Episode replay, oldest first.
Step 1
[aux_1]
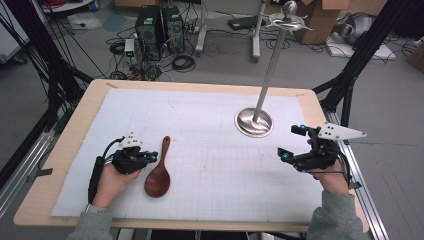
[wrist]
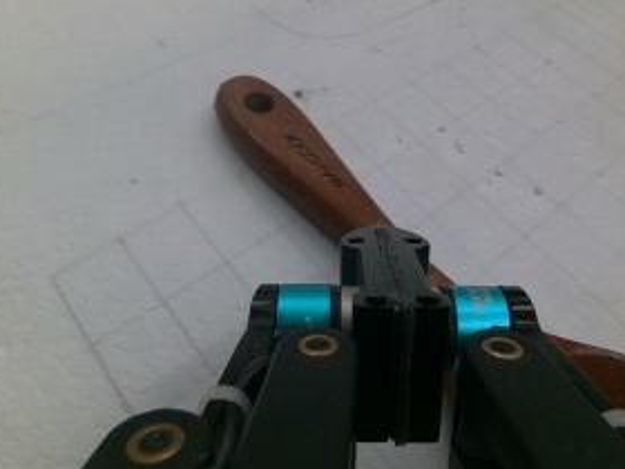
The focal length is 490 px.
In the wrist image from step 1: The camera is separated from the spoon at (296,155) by 6 in.
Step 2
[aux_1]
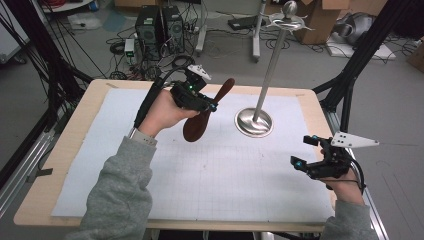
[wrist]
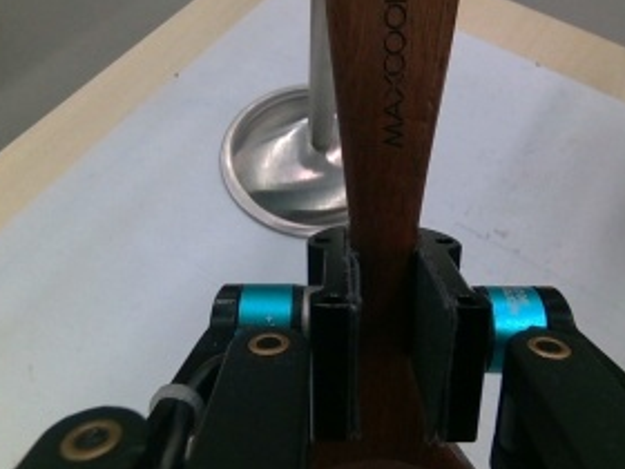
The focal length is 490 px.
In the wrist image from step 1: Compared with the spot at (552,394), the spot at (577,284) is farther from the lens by 3 in.
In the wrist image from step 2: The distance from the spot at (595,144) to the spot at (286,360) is 16 in.
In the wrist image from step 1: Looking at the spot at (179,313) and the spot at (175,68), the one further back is the spot at (175,68).
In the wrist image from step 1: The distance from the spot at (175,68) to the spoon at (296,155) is 3 in.
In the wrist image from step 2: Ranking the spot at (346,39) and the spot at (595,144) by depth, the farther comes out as the spot at (595,144).
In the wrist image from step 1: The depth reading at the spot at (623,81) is 8 in.
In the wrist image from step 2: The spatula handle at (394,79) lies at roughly 3 in from the camera.
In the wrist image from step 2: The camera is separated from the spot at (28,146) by 16 in.
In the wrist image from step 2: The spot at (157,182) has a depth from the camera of 14 in.
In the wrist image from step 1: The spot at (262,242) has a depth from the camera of 6 in.
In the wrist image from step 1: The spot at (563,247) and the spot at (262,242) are 4 in apart.
